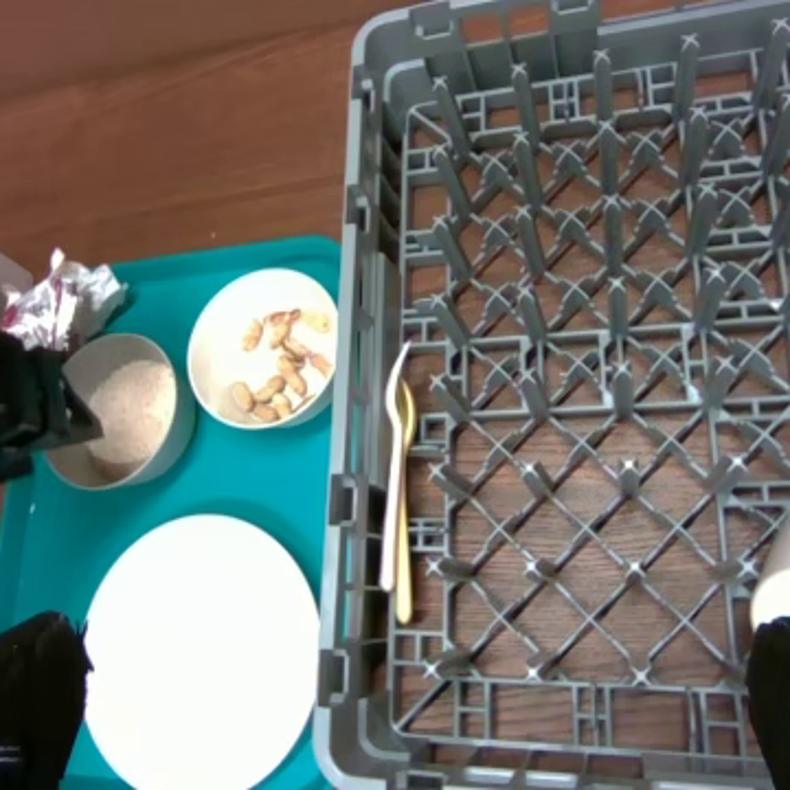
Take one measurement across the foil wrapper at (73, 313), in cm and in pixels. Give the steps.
Real size ≈ 5.6 cm
Edges: (39, 284), (95, 332)
Size in the image = √((95 − 39)² + (332 − 284)²) = 74 px
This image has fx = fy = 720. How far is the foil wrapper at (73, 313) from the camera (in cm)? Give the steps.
Distance = focal length × real size / size in the image = 720 × 5.6 / 74 = 54.5 cm
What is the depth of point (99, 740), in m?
0.487
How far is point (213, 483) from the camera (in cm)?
53.8
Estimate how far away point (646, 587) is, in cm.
42.8
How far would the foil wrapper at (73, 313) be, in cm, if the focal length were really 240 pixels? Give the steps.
Distance = focal length × real size / size in the image = 240 × 5.6 / 74 = 18.2 cm
